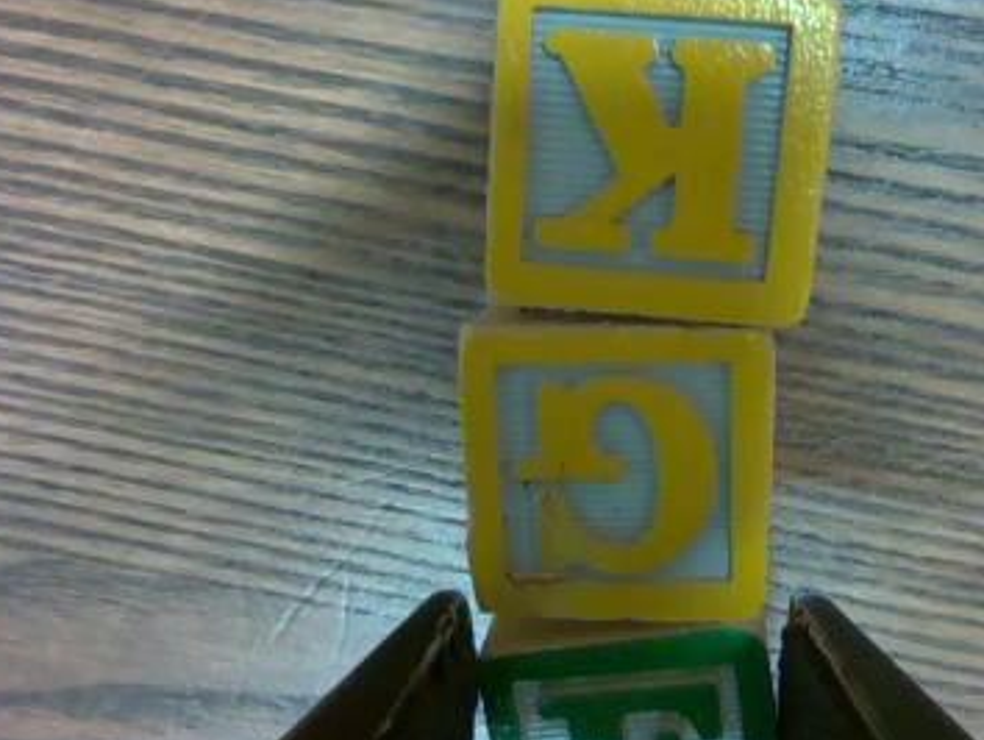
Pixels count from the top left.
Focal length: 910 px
> pointing line of jaws within 1.6 cm of the yellow block at (615, 410)
A) Yes
B) No
B
